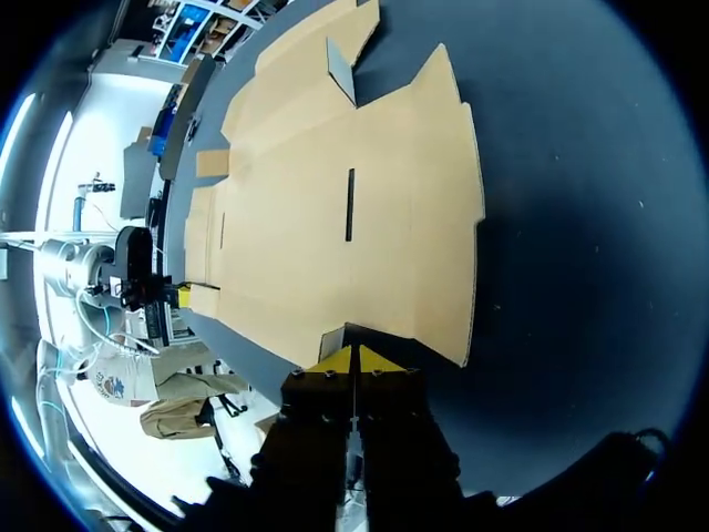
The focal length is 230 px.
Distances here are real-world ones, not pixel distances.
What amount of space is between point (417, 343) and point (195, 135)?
0.679 meters

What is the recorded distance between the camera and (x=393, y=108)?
11.4 centimetres

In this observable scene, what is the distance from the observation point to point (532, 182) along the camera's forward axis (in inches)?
2.99

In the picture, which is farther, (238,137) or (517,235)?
(238,137)

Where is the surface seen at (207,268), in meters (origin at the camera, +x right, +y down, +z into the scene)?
(-0.206, 0.003, 0.275)

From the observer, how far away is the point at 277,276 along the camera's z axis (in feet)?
0.573

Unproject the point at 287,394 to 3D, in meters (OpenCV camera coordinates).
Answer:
(-0.024, 0.043, 0.068)

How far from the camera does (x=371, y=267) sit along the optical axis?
0.408 feet

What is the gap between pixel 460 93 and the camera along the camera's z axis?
0.091 metres

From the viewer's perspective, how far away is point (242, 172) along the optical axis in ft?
0.728

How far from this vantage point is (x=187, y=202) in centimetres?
38.2

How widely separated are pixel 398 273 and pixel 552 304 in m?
0.076

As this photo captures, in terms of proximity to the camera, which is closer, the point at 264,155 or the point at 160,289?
the point at 264,155

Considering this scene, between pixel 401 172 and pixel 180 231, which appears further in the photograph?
pixel 180 231

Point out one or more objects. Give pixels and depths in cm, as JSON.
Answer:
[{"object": "box", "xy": [343, 200], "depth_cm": 13.6}]

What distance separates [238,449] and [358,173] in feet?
12.200

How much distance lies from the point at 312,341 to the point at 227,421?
3373 millimetres

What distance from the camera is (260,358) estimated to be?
0.638ft
